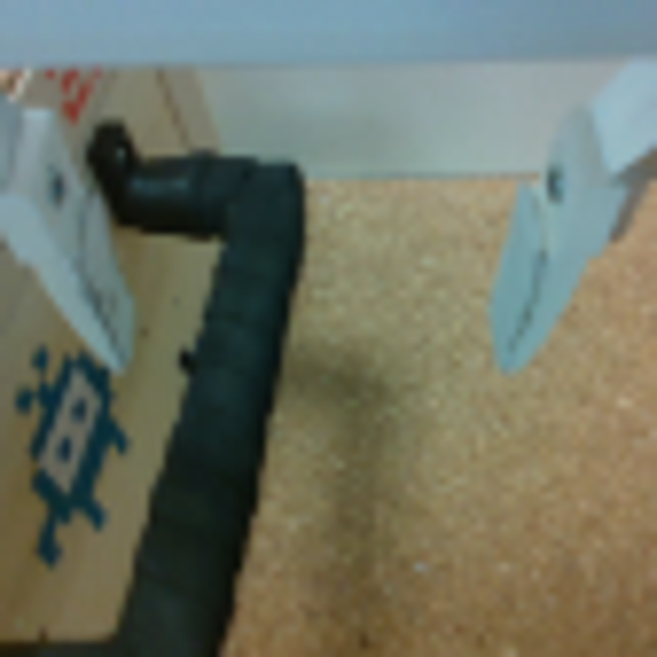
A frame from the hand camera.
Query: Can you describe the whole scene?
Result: Two light-coloured gripper fingers reach in from the left and right sides. A thick, dark, bent tube-like object runs along the left half, next to a pale panel with blue and red markings. The rest is mostly a speckled tan surface, with a pale grey strip behind it and a blue-grey band across the top.
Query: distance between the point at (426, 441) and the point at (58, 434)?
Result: Approx. 7.2 inches.
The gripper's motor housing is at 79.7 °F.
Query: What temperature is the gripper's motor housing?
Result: 79.7 °F
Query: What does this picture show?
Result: It is a blurry close-up of two pale gripper fingers over a bent black tube-like object and a speckled tan surface.
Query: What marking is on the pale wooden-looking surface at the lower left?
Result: It has a dark blue, blocky design with a pale rectangle in its middle containing two blue marks.
